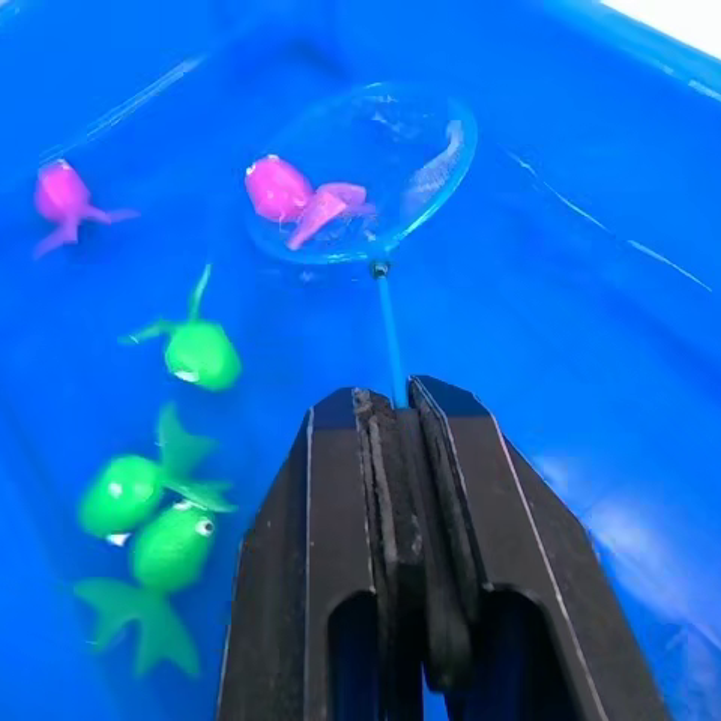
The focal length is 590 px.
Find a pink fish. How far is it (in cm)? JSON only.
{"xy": [62, 196], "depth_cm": 20.1}
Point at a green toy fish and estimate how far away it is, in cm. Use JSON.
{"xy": [173, 544], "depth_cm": 13.8}
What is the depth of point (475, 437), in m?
0.070
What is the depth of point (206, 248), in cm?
19.6
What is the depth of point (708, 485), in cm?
13.3
